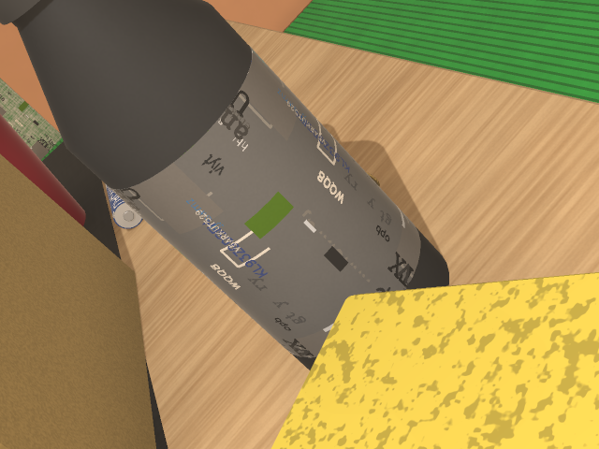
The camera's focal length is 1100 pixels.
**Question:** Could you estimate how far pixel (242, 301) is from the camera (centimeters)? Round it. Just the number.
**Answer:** 31

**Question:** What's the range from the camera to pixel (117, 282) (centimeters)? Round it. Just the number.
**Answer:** 45

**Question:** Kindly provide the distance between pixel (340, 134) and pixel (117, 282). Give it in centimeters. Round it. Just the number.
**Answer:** 11

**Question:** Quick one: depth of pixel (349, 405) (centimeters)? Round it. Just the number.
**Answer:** 26

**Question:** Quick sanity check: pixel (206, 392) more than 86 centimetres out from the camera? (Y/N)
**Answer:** N

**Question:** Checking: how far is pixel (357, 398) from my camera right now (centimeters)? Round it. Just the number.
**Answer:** 26

